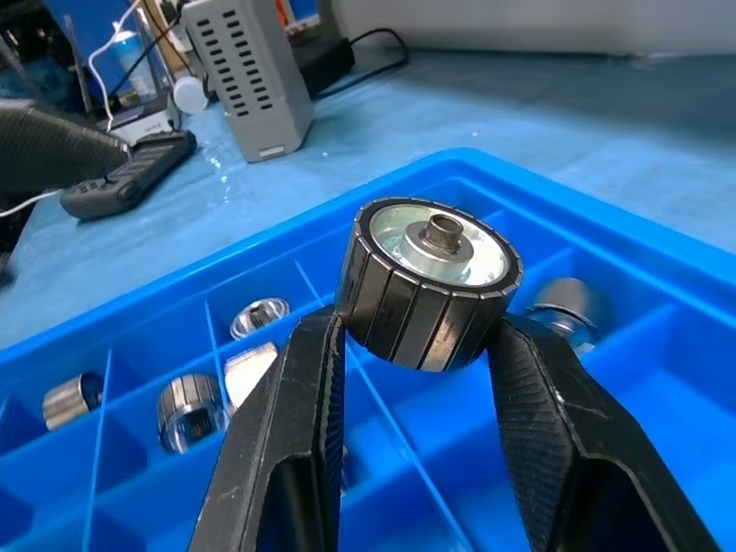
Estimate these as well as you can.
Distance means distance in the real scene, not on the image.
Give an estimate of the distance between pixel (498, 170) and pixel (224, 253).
It's about 158 millimetres.
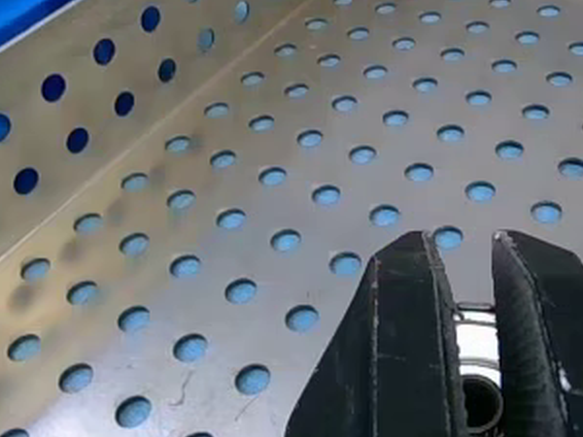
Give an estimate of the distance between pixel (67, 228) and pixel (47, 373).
It's about 38 millimetres.
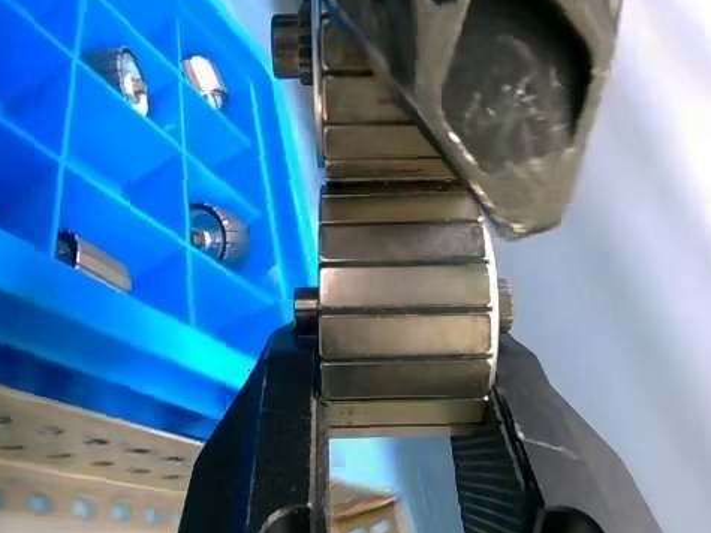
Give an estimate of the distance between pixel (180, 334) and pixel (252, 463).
It's about 102 millimetres.
